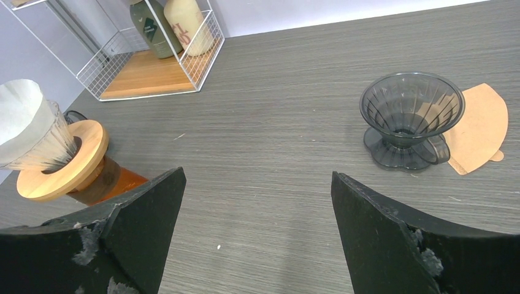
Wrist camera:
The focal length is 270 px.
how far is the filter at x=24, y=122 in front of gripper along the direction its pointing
10.5 cm.

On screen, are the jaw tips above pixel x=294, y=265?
Yes.

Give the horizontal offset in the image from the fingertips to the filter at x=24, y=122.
23.6 cm to the left.

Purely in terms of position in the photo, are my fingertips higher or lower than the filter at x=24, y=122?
Lower.

